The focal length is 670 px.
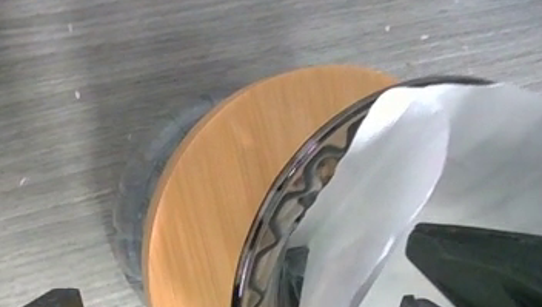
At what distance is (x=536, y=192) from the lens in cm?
15.7

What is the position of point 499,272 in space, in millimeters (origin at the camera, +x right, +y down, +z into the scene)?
(48, 25, 141)

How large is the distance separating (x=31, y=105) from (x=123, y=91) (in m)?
0.039

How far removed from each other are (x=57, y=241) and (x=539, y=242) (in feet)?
0.669

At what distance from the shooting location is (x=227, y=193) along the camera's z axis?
0.644 ft

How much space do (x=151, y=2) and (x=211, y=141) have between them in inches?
4.71

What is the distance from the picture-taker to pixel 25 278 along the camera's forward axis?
0.276 m

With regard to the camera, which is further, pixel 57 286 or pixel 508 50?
pixel 508 50

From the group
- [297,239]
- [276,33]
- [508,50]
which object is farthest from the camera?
[508,50]

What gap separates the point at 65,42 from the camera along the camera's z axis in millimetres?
279

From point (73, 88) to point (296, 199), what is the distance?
0.168m

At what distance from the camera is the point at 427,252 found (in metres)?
0.160

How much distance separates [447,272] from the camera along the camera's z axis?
0.156m

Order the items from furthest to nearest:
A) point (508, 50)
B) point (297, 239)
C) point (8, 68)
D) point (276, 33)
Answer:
point (508, 50), point (276, 33), point (8, 68), point (297, 239)

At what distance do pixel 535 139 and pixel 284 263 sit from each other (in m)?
0.063

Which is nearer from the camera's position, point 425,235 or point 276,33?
point 425,235

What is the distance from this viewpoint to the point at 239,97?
0.196m

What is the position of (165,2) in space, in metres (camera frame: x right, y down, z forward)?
(-0.046, -0.064, 0.294)

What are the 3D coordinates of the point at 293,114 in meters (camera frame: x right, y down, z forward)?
(0.006, -0.011, 0.203)

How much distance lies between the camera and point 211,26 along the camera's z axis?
0.302m

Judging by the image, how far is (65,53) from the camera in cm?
27.9

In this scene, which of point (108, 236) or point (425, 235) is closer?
point (425, 235)

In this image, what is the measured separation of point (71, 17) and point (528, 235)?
205 mm
